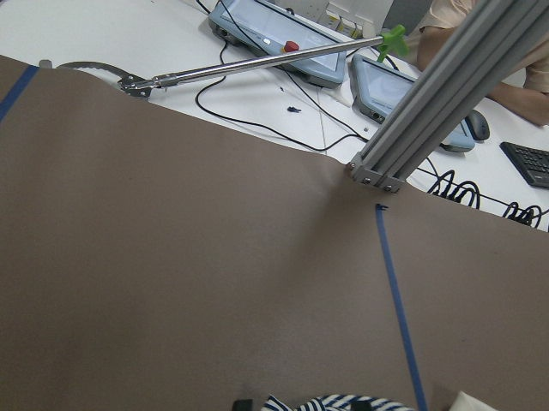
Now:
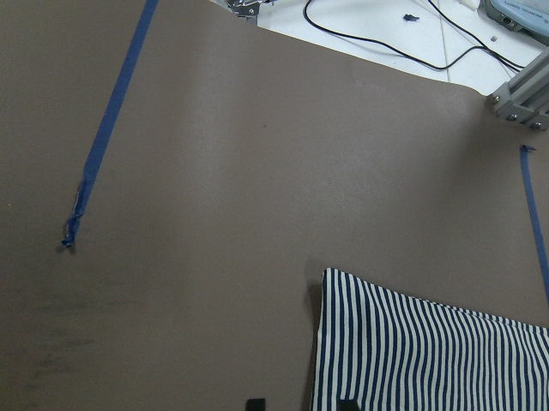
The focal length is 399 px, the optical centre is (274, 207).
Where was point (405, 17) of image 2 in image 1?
[288, 109]
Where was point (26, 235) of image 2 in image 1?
out of view
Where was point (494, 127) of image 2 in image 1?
[353, 189]
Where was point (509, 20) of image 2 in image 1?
[377, 116]
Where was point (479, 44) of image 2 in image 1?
[353, 132]
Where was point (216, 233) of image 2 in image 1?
[66, 274]
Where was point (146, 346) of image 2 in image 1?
out of view
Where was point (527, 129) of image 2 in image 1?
[381, 192]
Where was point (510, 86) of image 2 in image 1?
[362, 154]
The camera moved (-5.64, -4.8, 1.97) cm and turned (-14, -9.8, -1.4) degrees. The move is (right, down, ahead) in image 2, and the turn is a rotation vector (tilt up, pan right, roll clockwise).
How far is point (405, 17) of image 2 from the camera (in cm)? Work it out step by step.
In image 1: (288, 109)
Lens distortion: small
With the camera's turn undone = (288, 109) rotated by (14, 9.8, 1.4) degrees = (367, -6)
Shift in x = 367 − 405 = -38 px
Pixels from centre = 367 − 274 = 93 px
Depth = (focal length × move right − pixels from centre × move ahead) / shift = (399 × (-5.64) − 93 × 1.97) / (-38) = (-2250.36 − 183.21) / (-38) = -2433.57 / (-38) = 64.0 cm
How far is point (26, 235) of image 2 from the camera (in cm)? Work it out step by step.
In image 1: out of view, so can't triangulate
Estimated depth ≈ 25.8 cm
